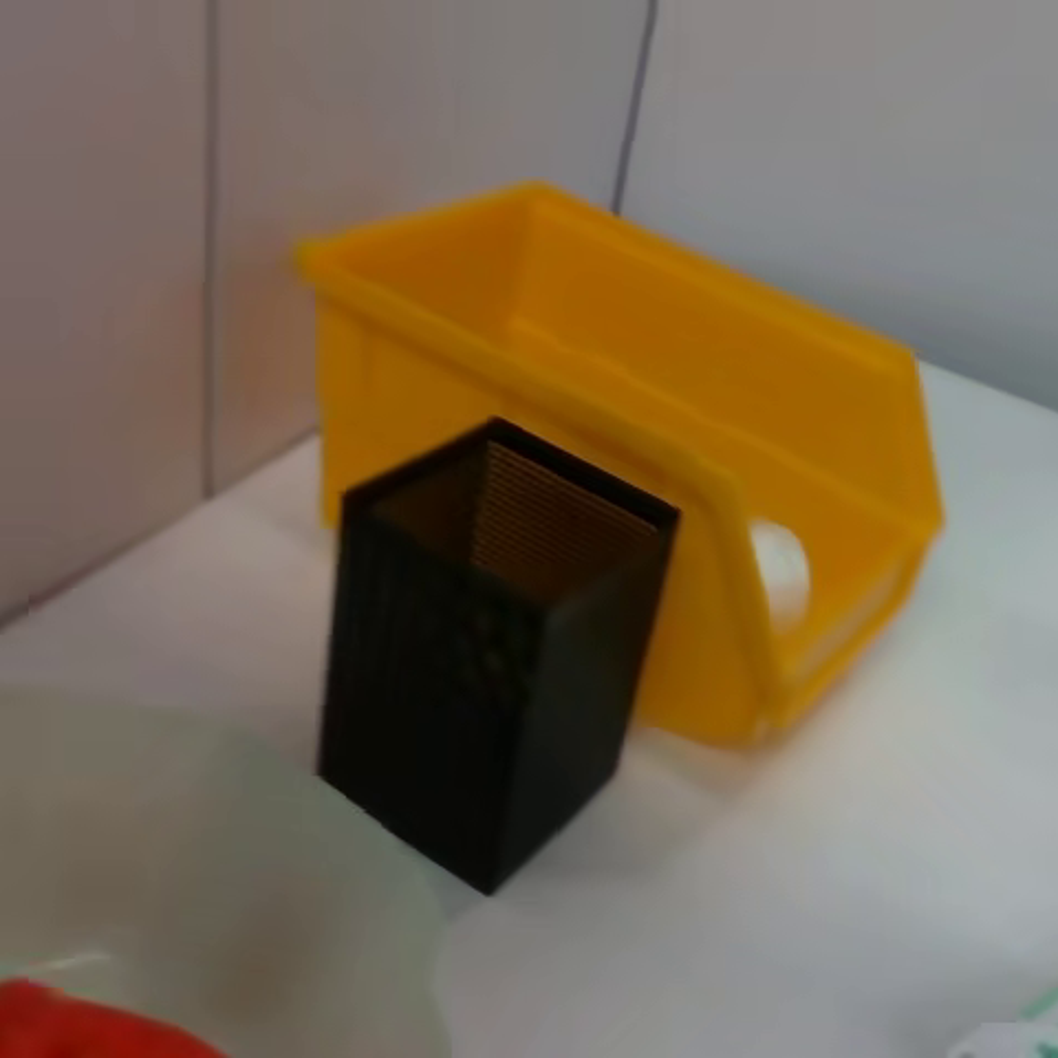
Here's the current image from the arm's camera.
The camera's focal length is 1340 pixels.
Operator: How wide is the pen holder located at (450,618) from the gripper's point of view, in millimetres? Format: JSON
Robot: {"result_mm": 97}
